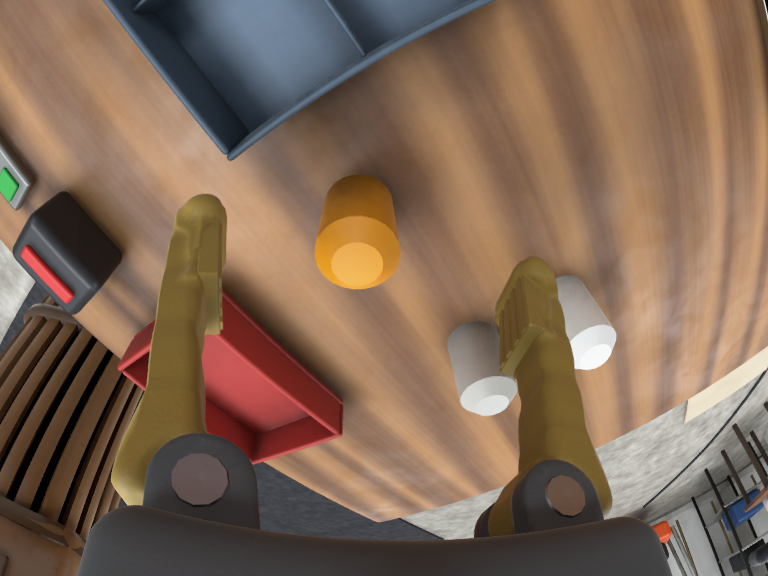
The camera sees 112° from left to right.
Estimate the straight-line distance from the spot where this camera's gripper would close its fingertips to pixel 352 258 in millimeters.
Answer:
7

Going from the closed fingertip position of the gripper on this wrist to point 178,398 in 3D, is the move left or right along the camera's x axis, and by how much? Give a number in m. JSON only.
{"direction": "left", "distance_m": 0.033}

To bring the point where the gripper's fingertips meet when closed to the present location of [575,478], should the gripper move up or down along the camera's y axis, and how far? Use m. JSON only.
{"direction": "down", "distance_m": 0.048}

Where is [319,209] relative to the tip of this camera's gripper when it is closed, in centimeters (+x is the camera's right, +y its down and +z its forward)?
(-2.6, -2.6, 4.3)

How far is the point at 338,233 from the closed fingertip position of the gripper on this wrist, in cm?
1.4

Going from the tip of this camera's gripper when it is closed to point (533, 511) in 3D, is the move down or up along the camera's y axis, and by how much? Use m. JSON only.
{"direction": "down", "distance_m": 0.050}

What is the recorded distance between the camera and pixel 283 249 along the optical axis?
190 millimetres

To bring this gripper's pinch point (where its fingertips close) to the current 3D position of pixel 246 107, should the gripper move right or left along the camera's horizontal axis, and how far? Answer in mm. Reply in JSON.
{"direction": "left", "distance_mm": 53}

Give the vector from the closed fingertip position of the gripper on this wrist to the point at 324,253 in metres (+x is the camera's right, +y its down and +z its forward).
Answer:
(-0.017, -0.002, 0.003)

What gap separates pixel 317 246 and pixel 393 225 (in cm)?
3.0

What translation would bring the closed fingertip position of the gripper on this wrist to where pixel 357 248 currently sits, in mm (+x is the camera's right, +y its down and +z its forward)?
(-5, -3, -1)

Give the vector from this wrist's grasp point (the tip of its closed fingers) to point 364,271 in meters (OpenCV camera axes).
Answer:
(-0.003, 0.005, 0.005)

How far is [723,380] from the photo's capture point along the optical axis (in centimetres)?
163.8

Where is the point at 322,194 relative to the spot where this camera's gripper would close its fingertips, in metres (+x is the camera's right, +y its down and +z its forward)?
(-0.024, -0.032, 0.039)

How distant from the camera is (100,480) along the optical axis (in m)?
0.379

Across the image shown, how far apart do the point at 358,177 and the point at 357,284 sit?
0.052m

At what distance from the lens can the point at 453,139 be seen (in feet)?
0.529

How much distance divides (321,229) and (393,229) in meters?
0.026

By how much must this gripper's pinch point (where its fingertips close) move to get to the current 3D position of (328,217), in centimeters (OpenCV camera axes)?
(-1.7, -1.5, 0.7)

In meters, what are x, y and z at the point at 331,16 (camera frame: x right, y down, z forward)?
(-0.020, -0.104, 0.124)
